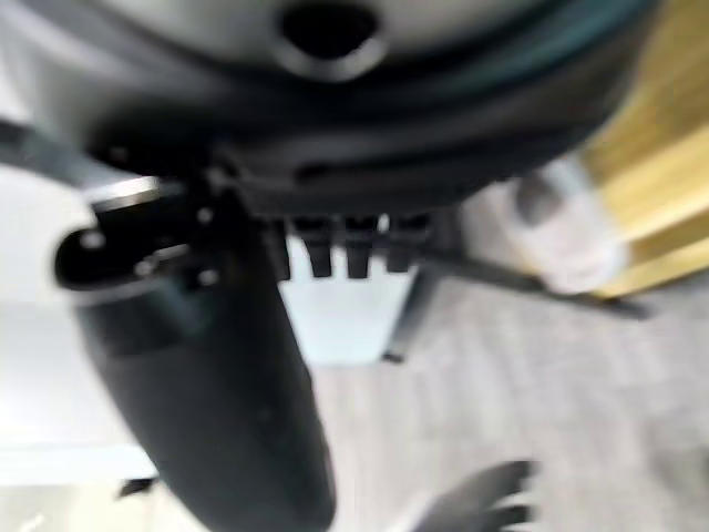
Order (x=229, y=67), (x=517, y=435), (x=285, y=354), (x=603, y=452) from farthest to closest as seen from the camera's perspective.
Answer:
(x=517, y=435) > (x=603, y=452) > (x=285, y=354) > (x=229, y=67)

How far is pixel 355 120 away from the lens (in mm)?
52

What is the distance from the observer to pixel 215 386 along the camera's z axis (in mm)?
64

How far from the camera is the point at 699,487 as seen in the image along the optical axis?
1.479 ft

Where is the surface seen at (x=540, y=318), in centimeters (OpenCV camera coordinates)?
(38.2, 8.5, 69.2)

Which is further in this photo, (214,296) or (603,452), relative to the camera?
(603,452)

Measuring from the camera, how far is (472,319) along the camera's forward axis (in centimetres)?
83.9

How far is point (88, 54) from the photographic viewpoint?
41mm

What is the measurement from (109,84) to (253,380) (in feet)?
0.177

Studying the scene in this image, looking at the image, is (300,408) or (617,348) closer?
(300,408)

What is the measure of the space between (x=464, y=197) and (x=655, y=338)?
65.4cm

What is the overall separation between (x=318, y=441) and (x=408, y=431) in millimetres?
961

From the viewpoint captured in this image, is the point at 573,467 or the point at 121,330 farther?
the point at 573,467

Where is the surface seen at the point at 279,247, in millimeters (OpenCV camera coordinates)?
(-22, -9, 100)

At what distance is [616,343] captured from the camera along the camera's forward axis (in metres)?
0.573

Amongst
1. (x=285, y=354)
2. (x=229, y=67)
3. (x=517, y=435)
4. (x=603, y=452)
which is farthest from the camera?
(x=517, y=435)

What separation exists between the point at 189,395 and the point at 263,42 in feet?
0.194

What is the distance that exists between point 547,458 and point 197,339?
76.3 cm

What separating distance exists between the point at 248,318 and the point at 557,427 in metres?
0.739

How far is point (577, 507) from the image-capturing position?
57.2cm

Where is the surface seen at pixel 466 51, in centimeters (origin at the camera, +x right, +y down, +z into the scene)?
(1.6, -3.1, 4.7)

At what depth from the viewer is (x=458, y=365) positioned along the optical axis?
2.791 ft

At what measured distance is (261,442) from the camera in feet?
0.246
